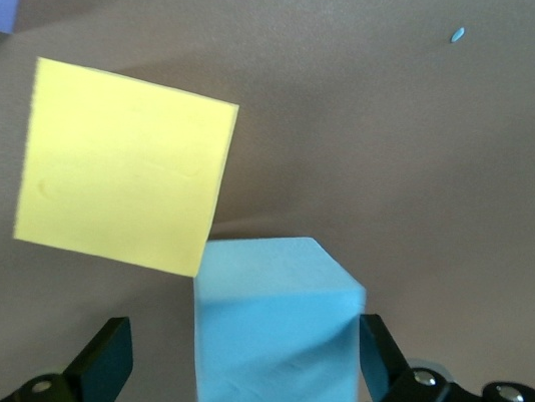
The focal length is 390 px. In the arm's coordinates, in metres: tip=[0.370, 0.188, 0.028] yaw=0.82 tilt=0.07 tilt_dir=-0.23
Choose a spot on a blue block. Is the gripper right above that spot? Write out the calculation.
Blue block: pixel (279, 307)
Spot straight below the gripper: (245, 322)
Error right in the image ≈ 0.013 m
Error up in the image ≈ 0.020 m
Image right, in the arm's axes = (cos(yaw), sin(yaw)) = (cos(0.82), sin(0.82)) = (0.682, 0.731)
Image up, in the arm's axes = (-sin(yaw), cos(yaw)) = (-0.731, 0.682)
Move = error right * image right + error up * image up = 0.013 * (0.682, 0.731) + 0.020 * (-0.731, 0.682) = (-0.006, 0.023) m
Target = tip + move = (0.370, 0.188) + (-0.006, 0.023) = (0.364, 0.211) m
Distance to move = sqrt((-0.006)^2 + 0.023^2) = 0.024 m
Lined up (within 0.02 m)? 0.024 >= 0.02, so no
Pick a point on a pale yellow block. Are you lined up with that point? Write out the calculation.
Pale yellow block: pixel (126, 153)
Spot straight below the gripper: (245, 322)
Error right in the image ≈ -0.036 m
Error up in the image ≈ 0.075 m
Image right, in the arm's axes = (cos(yaw), sin(yaw)) = (cos(0.82), sin(0.82)) = (0.682, 0.731)
Image up, in the arm's axes = (-sin(yaw), cos(yaw)) = (-0.731, 0.682)
Move = error right * image right + error up * image up = -0.036 * (0.682, 0.731) + 0.075 * (-0.731, 0.682) = (-0.079, 0.025) m
Target = tip + move = (0.370, 0.188) + (-0.079, 0.025) = (0.291, 0.213) m
Distance to move = sqrt((-0.079)^2 + 0.025^2) = 0.083 m
Lined up (within 0.02 m)? 0.083 >= 0.02, so no
